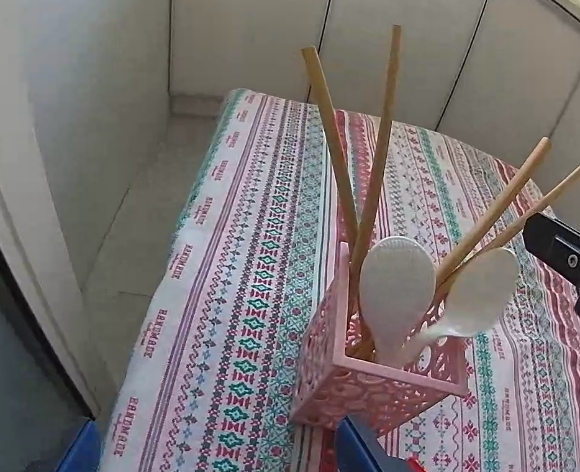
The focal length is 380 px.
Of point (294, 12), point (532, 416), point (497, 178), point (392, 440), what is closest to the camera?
point (392, 440)

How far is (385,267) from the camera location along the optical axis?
0.663 ft

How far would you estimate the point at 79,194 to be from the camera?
1.903 ft

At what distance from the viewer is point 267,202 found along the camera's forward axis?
1.314ft

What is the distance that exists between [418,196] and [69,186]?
515 mm

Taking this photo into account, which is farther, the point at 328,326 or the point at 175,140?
the point at 175,140

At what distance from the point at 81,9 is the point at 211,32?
55.5 cm

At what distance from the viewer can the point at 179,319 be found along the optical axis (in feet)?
0.892

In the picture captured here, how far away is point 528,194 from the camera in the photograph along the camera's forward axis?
0.609 meters

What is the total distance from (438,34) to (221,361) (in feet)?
3.454

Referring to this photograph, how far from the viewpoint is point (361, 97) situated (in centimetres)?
107.9

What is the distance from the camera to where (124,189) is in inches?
32.02

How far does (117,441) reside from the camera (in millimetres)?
198

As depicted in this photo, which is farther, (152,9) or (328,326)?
(152,9)

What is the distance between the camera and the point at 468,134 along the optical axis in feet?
3.700

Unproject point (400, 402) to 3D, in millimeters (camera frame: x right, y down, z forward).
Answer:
(65, 88, 192)

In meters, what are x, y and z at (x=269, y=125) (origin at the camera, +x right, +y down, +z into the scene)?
(-0.024, -0.154, 0.518)

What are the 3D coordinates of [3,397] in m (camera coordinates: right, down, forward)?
(-0.223, 0.118, 0.217)

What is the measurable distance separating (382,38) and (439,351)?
0.981m

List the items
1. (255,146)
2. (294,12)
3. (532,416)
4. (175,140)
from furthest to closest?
(175,140) → (294,12) → (255,146) → (532,416)

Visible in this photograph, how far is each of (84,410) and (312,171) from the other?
0.402 metres

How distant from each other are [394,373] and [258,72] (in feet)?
3.381

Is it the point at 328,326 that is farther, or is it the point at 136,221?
the point at 136,221
